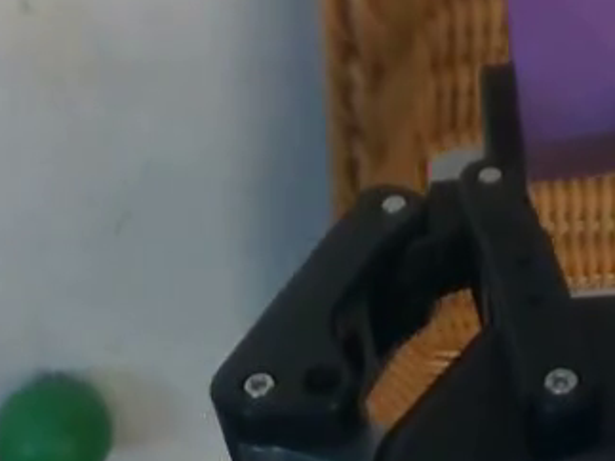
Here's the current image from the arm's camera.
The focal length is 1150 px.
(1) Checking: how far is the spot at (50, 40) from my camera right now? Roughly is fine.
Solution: Maybe 38 cm.
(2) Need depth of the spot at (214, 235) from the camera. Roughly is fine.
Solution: I'd say 43 cm.
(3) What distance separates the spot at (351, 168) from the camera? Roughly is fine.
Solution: The spot at (351, 168) sits about 34 cm away.
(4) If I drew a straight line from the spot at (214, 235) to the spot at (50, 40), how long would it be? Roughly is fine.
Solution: Straight line: 9 cm.
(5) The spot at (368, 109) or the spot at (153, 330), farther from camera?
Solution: I'd go with the spot at (153, 330).
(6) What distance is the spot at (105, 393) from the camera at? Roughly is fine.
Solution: Somewhere near 47 cm.
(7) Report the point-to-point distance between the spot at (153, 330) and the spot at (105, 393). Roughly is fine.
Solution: 4 cm or so.
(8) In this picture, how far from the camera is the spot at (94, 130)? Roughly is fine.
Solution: Roughly 40 cm from the viewpoint.
